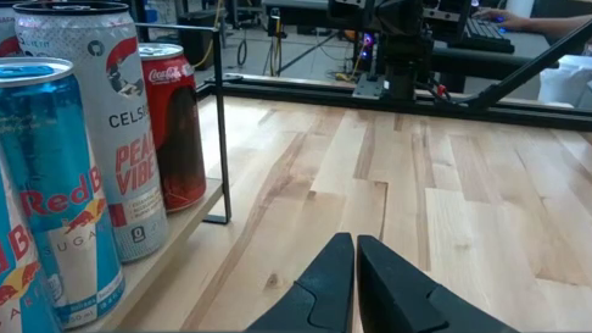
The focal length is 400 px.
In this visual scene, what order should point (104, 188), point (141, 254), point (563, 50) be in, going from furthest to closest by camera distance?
point (563, 50), point (141, 254), point (104, 188)

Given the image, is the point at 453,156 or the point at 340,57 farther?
the point at 340,57

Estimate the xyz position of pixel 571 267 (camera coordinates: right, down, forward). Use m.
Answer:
(0.246, 0.090, 0.332)

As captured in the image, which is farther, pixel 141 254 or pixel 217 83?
pixel 217 83

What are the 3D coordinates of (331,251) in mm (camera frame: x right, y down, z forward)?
(8, 20, 90)

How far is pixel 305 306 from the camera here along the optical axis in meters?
0.064

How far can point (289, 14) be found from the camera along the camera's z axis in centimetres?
115.4

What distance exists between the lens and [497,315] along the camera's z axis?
11.21 inches

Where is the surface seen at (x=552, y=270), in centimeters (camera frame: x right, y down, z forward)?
(22.6, 9.1, 33.0)

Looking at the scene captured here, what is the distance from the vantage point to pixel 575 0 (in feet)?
9.777

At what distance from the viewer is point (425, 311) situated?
6.2cm

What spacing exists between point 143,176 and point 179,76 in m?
0.077

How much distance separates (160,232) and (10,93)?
5.56 inches

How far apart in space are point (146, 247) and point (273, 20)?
3.452 feet

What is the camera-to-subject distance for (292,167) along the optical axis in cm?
51.1

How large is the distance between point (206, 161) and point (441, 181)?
0.987ft

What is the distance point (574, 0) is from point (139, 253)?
12.769 feet

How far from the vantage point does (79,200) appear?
0.197 m

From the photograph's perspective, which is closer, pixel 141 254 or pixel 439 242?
pixel 141 254

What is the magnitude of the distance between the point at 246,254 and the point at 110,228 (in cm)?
14.6

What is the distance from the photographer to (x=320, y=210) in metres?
0.420

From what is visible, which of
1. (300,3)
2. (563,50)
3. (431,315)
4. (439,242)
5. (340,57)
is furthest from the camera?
(340,57)

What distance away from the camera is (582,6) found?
304.3cm
